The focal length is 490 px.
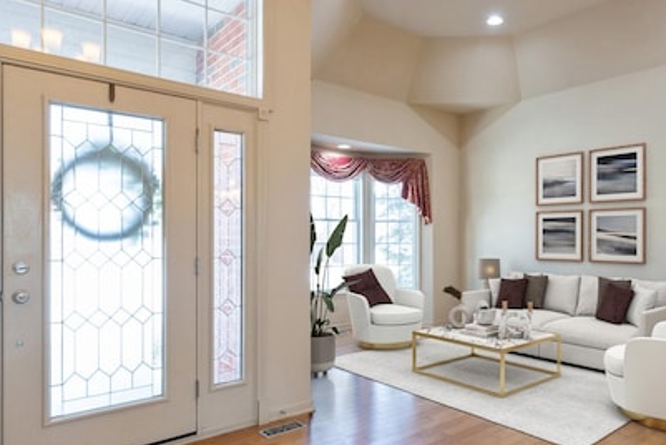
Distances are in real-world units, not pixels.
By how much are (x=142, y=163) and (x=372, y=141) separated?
12.4 feet

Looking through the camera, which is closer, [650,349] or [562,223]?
[650,349]

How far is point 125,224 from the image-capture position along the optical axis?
3117 millimetres

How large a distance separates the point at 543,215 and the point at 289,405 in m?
4.27

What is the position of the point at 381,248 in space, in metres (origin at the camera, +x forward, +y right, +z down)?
(7.36, 0.75, 0.39)

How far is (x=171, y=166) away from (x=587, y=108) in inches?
196

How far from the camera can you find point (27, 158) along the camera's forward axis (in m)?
2.83

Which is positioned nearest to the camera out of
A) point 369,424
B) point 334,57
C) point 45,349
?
point 45,349

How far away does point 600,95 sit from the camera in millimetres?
5637

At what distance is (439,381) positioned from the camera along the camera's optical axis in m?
4.41

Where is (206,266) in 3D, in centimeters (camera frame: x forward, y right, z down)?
(336, -82, 29)

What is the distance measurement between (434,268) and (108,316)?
16.1 ft

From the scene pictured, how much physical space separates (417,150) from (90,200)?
4.79m

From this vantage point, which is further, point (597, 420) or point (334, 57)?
point (334, 57)

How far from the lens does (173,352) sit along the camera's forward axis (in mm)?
3222

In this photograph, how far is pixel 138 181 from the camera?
316cm

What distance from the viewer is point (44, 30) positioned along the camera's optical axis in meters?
2.95

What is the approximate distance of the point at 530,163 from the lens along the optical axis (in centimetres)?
639

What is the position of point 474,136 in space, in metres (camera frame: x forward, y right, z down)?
(7.18, 2.14, -1.28)

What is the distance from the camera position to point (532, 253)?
6.36 metres

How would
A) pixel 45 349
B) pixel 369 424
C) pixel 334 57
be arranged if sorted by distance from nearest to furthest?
pixel 45 349, pixel 369 424, pixel 334 57

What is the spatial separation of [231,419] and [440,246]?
4514 mm

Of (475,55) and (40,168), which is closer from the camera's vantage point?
(40,168)
